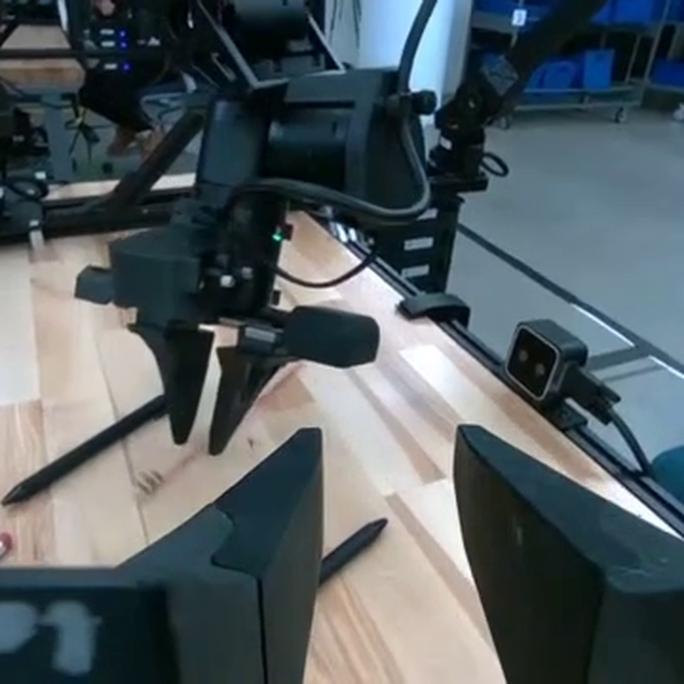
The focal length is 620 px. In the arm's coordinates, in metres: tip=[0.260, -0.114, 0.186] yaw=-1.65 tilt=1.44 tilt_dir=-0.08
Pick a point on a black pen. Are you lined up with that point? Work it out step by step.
Black pen: at (354, 548)
Going straight down, the gripper lands: below the picture
Error right in the picture ≈ 0.006 m
Error up in the picture ≈ 0.154 m
Picture right, in the arm's axes = (cos(yaw), sin(yaw)) = (cos(-1.65), sin(-1.65)) = (-0.079, -0.997)
Picture up, in the arm's axes = (-sin(yaw), cos(yaw)) = (0.997, -0.079)
Move = error right × picture right + error up × picture up = 0.006 × (-0.079, -0.997) + 0.154 × (0.997, -0.079) = (0.153, -0.018) m
Goal = tip + move = (0.260, -0.114) + (0.153, -0.018) = (0.413, -0.132) m
Length of the move = √(0.153² + (-0.018)²) = 0.154 m
Lined up (within 0.02 m)? 0.154 ≥ 0.02, so no
